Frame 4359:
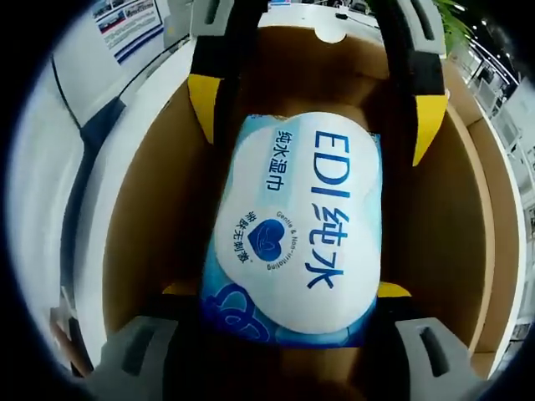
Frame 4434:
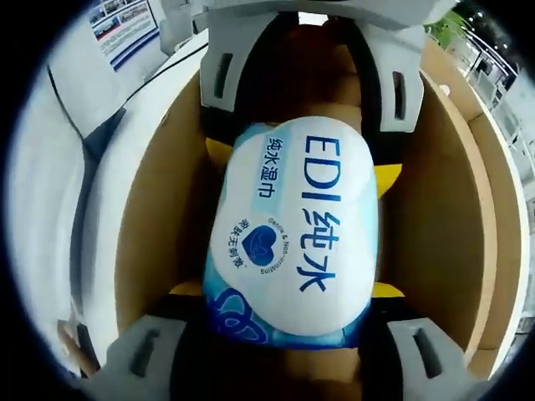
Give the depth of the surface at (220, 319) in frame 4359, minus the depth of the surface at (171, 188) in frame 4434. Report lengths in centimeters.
-2.0 centimetres.
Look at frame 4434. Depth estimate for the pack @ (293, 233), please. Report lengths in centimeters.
7.2 centimetres.
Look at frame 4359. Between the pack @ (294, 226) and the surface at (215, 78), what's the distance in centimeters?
7.9 centimetres.
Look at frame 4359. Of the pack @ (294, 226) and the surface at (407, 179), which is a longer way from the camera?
The surface at (407, 179).
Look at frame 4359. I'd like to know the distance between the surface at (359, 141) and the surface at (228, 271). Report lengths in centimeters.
8.9 centimetres.
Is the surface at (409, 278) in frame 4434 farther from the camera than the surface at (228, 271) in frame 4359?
Yep.
